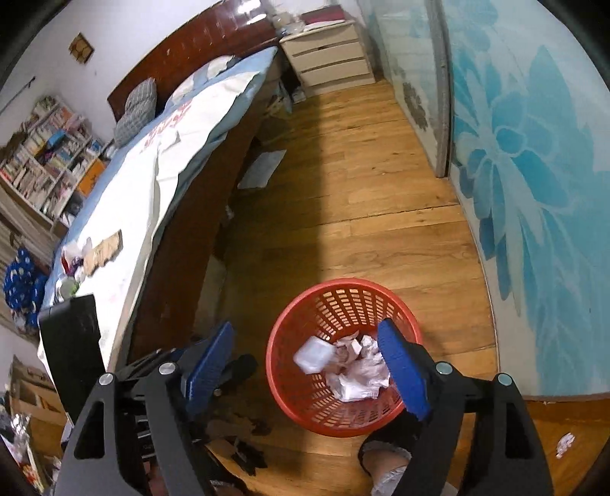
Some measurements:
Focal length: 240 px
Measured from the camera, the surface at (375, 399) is 455 millimeters away.
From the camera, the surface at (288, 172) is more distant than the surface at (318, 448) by 537 millimeters.
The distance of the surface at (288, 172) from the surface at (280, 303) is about 617 millimeters.
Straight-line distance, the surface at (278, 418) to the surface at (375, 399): 293 millimeters.
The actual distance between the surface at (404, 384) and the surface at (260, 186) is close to 1071 millimeters.
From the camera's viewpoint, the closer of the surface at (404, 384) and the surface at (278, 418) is the surface at (404, 384).
